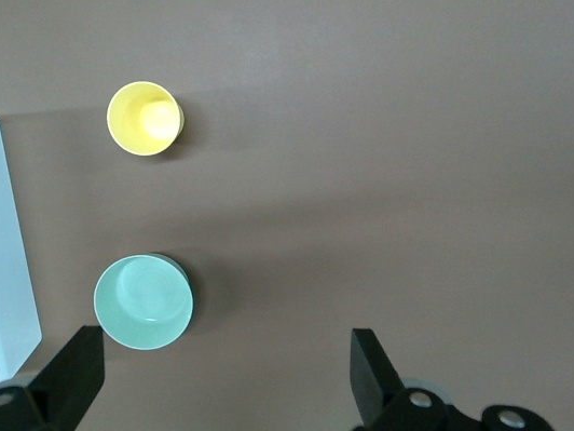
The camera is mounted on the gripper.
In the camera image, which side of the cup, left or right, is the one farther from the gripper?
Left.

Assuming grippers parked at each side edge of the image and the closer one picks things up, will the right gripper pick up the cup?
No.

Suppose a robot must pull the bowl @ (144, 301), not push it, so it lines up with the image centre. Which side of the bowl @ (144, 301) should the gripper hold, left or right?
Right.

